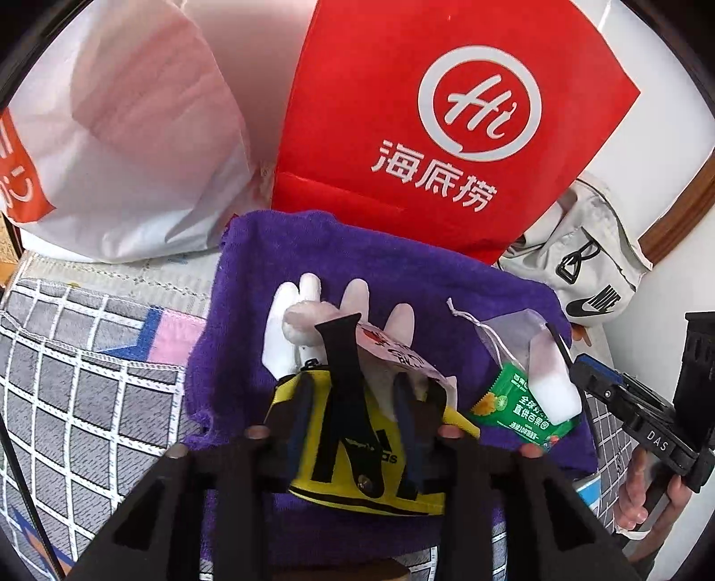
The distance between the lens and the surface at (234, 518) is 0.045 m.
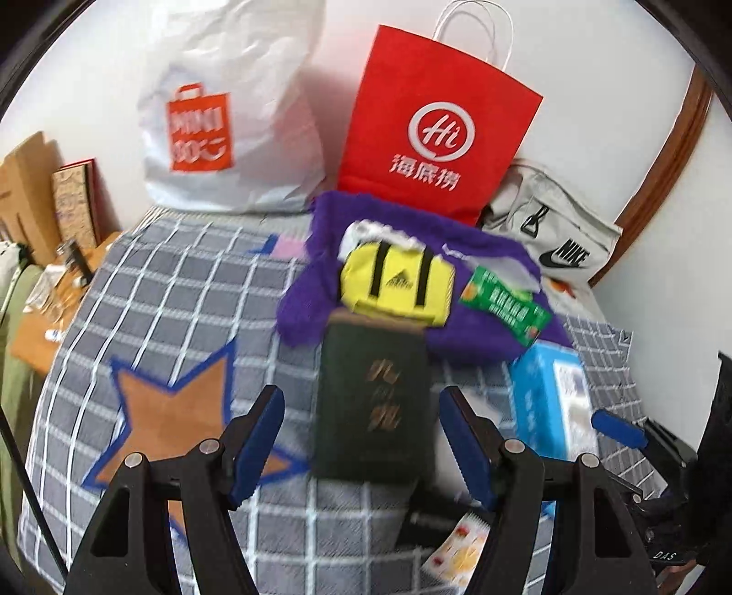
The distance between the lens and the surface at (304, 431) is 0.206 m.
